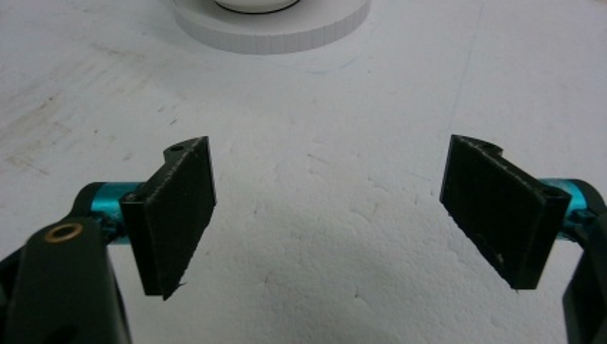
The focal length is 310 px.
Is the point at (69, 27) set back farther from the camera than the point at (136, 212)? Yep
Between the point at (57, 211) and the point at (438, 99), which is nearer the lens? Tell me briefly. The closer one is the point at (57, 211).
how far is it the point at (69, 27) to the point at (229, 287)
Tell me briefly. Best guess: 0.25 m.
